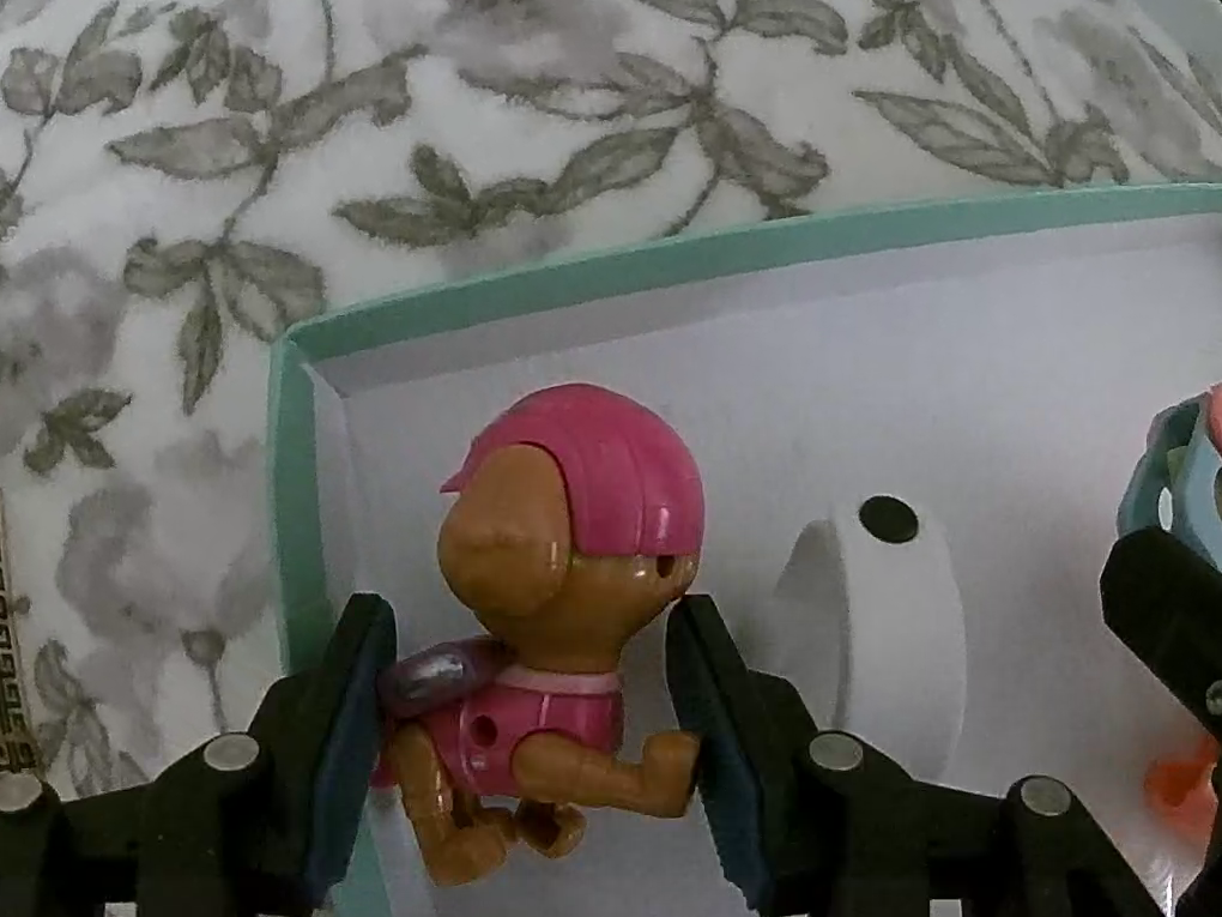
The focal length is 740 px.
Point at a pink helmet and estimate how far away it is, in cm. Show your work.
Position in the image: (630, 475)
Opposite edges: (491, 423), (703, 521)
Size in pixels = sqrt((703 - 491)**2 + (521 - 423)**2) = 234 px
True size ~ 3.3 cm
Distance = focal length * true size / size in pixels = 740 * 3.3 / 234 = 10.4 cm
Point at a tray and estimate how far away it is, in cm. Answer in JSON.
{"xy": [982, 356], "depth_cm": 14.2}
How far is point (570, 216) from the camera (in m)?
0.161
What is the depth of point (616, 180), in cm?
16.3
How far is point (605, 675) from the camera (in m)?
0.101
